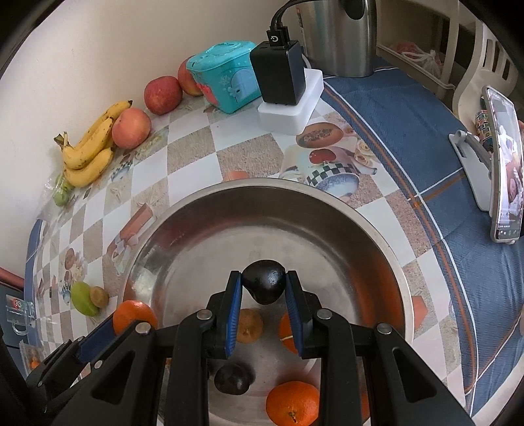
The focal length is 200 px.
**Question:** If this photo were flipped top to bottom, would the dark fruit at pixel 264,277 appear to the left or right of the orange at pixel 130,311? Answer in JSON.
**Answer:** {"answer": "right"}

**Question:** From the camera's view, would pushing the orange at pixel 130,311 on its right side make it slide toward the dark fruit at pixel 264,277? Answer in JSON.
**Answer:** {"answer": "no"}

